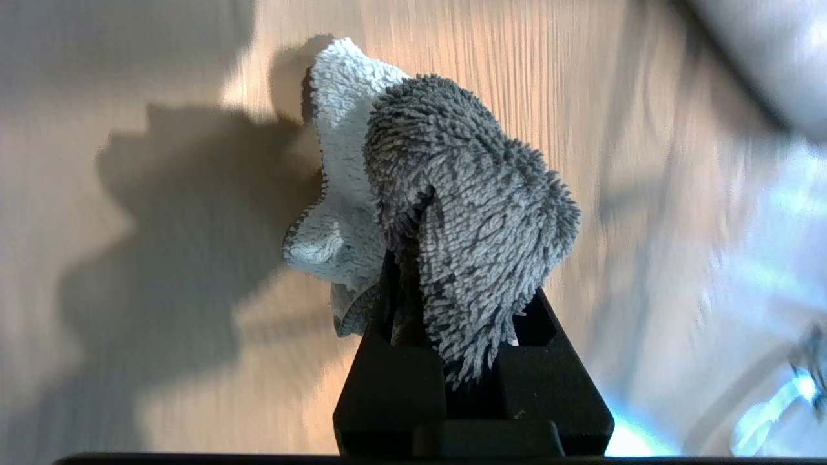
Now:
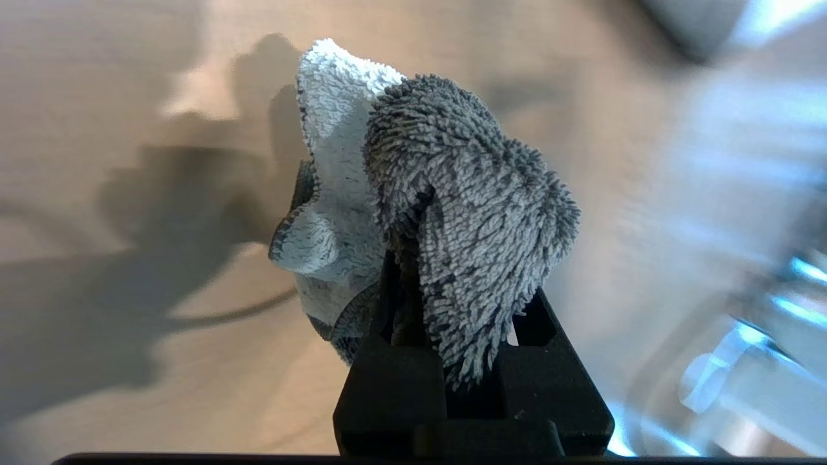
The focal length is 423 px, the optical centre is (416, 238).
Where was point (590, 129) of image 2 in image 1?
[686, 213]
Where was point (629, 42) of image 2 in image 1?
[734, 132]
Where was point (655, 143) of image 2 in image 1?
[743, 217]
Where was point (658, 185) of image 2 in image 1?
[739, 254]
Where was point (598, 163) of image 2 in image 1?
[689, 242]
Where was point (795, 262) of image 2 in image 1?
out of view
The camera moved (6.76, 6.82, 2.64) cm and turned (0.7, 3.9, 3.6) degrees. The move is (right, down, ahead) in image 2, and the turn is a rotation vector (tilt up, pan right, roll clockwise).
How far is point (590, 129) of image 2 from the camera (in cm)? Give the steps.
Same point in image 1: (686, 213)
Lens distortion: small
Without the rotation = (686, 213) rotated by (-0.7, -3.9, -3.6) degrees = (645, 204)
Disparity in y = 204 − 129 = 75 px
Pixels from centre = 204 − 238 = -34 px
Depth = (focal length × move down − pixels from centre × move ahead) / disparity = (423 × 6.82 − (-34) × 2.64) / 75 = (2884.86 − (-89.76)) / 75 = 2974.62 / 75 = 39.7 cm
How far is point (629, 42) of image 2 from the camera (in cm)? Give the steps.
Same point in image 1: (734, 132)
Lens distortion: small
Without the rotation = (734, 132) rotated by (-0.7, -3.9, -3.6) degrees = (684, 124)
Disparity in y = 124 − 42 = 82 px
Pixels from centre = 124 − 238 = -114 px
Depth = (focal length × move down − pixels from centre × move ahead) / disparity = (423 × 6.82 − (-114) × 2.64) / 82 = (2884.86 − (-300.96)) / 82 = 3185.82 / 82 = 38.9 cm
